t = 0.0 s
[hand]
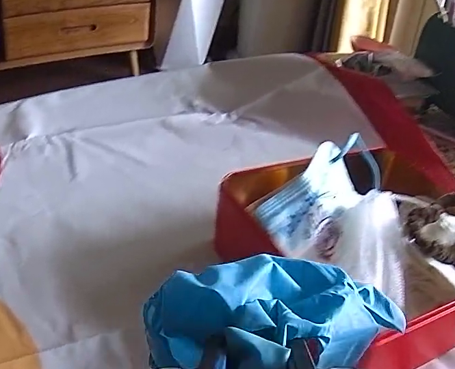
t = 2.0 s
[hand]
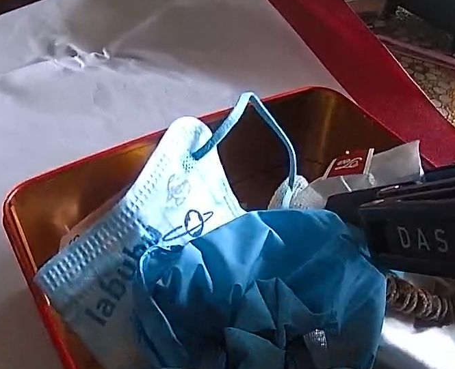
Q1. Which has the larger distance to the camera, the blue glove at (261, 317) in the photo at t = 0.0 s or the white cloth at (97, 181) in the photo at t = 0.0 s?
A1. My answer is the white cloth.

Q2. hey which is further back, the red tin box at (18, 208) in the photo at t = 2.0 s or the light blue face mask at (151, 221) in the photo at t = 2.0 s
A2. I'd go with the red tin box.

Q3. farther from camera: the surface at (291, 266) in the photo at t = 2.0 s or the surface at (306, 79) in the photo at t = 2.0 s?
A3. My answer is the surface at (306, 79) in the photo at t = 2.0 s.

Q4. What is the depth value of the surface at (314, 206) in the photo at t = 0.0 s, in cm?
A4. Looks like 34.3 cm.

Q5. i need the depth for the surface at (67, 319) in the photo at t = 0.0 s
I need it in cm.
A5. Approximately 33.9 cm.

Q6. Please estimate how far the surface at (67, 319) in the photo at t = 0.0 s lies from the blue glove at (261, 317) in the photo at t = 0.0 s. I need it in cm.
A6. Straight line: 23.8 cm.

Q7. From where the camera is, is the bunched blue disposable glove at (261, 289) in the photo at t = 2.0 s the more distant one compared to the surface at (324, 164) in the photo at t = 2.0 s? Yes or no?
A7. No

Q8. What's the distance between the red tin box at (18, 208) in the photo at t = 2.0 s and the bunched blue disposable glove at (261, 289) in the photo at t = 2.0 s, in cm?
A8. That's roughly 11.8 cm.

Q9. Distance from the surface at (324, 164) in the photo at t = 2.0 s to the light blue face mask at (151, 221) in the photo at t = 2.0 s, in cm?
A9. About 15.1 cm, straight-line.

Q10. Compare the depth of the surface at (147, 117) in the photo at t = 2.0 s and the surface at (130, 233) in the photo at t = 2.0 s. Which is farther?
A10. The surface at (147, 117) in the photo at t = 2.0 s.

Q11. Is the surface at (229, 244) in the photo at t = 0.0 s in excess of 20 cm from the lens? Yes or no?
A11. Yes

